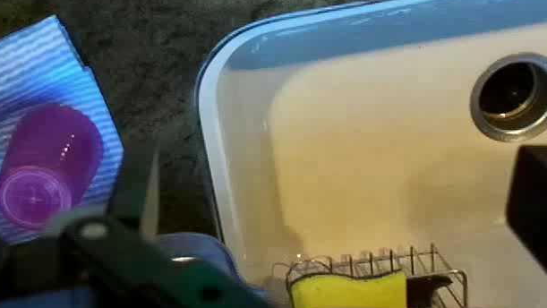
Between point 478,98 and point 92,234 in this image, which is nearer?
point 92,234

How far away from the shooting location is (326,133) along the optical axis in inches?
30.60

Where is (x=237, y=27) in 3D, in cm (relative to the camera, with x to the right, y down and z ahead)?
(-2.8, -9.8, 50.1)

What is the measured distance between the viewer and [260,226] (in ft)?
2.622

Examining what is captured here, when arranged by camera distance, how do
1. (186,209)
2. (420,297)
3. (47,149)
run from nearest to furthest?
1. (47,149)
2. (186,209)
3. (420,297)

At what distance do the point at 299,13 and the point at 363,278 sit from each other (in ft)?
1.019

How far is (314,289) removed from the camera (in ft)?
2.232

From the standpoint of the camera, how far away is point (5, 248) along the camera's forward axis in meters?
0.108

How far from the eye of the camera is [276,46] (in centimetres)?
71.9

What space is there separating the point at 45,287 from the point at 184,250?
16.50 inches

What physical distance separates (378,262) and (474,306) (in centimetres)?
15.2

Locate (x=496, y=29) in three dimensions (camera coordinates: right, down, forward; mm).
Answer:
(248, -141, 757)

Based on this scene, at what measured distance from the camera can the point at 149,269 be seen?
99 millimetres

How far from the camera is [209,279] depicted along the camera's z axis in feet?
0.315

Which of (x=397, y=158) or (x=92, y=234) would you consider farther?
(x=397, y=158)

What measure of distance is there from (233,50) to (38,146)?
16.6 centimetres

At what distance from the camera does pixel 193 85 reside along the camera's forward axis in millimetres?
518

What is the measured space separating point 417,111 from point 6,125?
47.0 centimetres

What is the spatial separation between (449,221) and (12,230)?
1.755ft

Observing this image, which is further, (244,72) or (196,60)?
(244,72)

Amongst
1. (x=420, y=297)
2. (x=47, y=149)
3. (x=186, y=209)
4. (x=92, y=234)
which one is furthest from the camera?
(x=420, y=297)

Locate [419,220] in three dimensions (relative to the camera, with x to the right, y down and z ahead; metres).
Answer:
(0.178, 0.081, 0.843)

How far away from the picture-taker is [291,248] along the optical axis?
0.838 m
